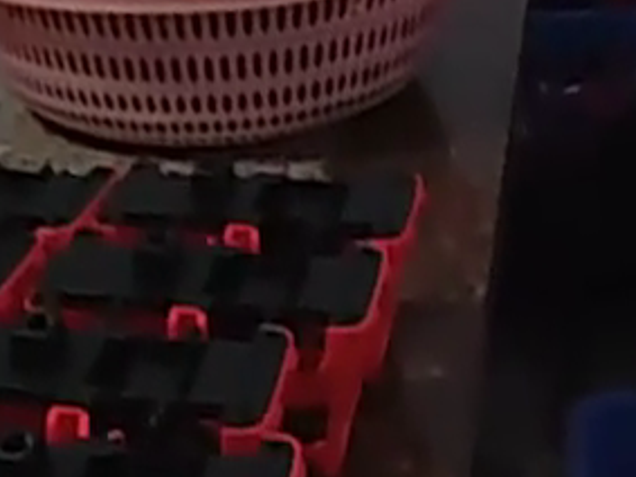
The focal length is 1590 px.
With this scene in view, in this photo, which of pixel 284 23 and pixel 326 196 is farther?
pixel 284 23

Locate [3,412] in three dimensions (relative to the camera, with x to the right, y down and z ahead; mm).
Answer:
(-125, 69, 630)

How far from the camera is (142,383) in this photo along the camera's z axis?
24.89 inches

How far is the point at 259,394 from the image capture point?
62.3 cm

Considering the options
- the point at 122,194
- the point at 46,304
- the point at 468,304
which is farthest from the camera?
the point at 468,304

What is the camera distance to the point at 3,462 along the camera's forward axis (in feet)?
1.850

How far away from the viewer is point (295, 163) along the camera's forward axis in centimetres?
104.9

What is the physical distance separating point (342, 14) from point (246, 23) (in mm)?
60

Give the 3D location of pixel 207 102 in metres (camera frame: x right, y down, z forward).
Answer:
(-0.069, -0.086, 1.001)

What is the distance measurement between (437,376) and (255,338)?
0.559 feet

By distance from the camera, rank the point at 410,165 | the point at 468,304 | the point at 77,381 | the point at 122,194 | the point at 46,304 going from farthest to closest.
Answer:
the point at 410,165 > the point at 468,304 > the point at 122,194 > the point at 46,304 > the point at 77,381

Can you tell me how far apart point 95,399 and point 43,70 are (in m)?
0.447

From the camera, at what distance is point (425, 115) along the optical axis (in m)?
1.110

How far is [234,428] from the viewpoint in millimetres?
603

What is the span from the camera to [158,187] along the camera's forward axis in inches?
31.19

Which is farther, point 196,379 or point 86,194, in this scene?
point 86,194

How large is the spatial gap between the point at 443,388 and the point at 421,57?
0.339 meters

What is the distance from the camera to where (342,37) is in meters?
0.979

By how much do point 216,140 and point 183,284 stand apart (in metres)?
0.337

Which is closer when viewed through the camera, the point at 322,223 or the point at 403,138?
the point at 322,223

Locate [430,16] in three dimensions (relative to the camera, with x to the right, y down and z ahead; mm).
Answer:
(75, -147, 1059)

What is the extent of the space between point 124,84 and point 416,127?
213 millimetres

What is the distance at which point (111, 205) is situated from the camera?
77.4cm
